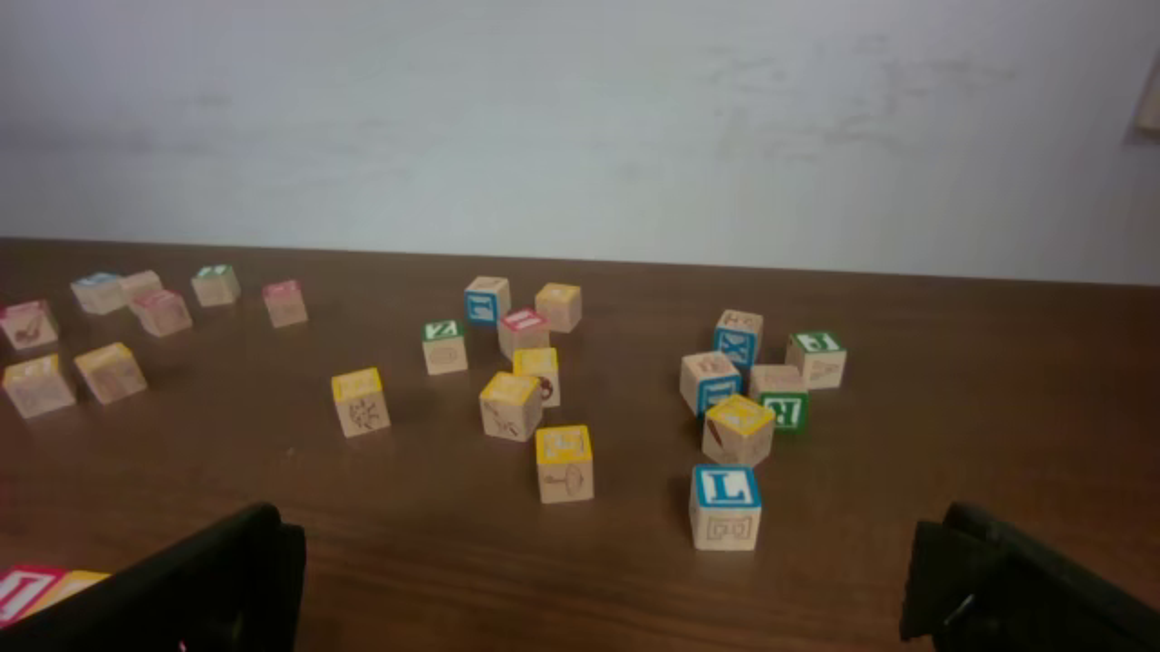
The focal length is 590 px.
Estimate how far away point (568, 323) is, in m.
0.51
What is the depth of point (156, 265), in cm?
69.5
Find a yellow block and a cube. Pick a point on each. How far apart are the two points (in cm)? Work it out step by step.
Yellow block: pixel (562, 442), depth ≈ 33.6 cm
Cube: pixel (510, 397), depth ≈ 37.9 cm
Gap in the image plane ≈ 4.0 cm
Depth gap = 37.9 - 33.6 = 4.3 cm
Total distance = √(gap in the image plane² + depth gap²) = √(4.0² + 4.3²) = 5.9 cm
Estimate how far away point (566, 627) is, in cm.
27.0
